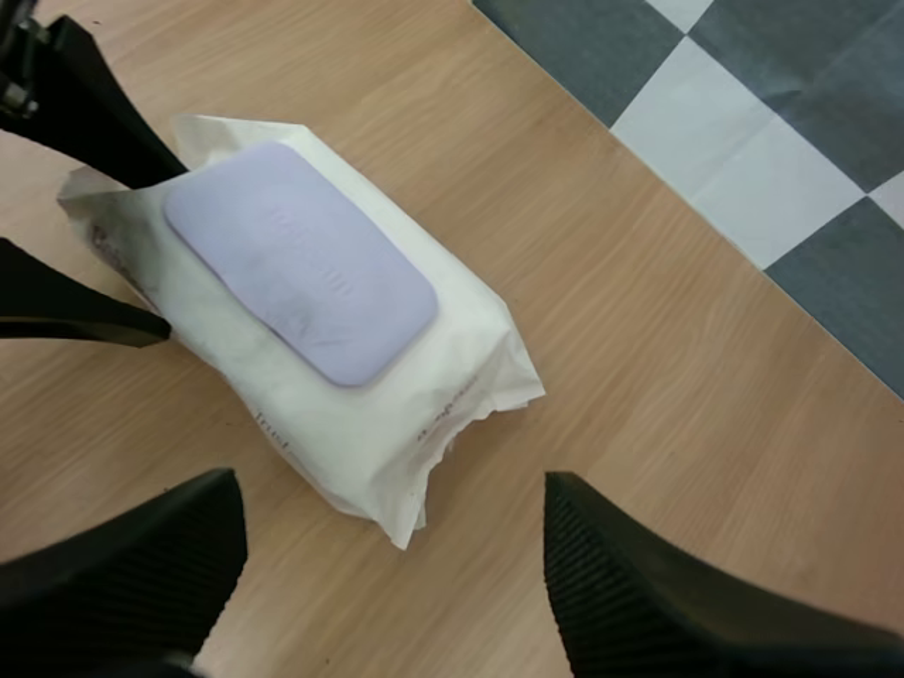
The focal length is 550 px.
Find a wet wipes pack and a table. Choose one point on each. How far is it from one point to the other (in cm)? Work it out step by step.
Wet wipes pack: at (459, 360), depth ≈ 24.5 cm
Table: at (664, 383), depth ≈ 34.9 cm
Offset across the image ≈ 13.3 cm
Depth offset = 34.9 - 24.5 = 10.4 cm
Straight-line distance = √(offset across the image² + depth offset²) = √(13.3² + 10.4²) = 16.9 cm
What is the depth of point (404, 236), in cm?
25.9
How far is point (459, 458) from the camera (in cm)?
29.5
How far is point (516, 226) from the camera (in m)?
0.361
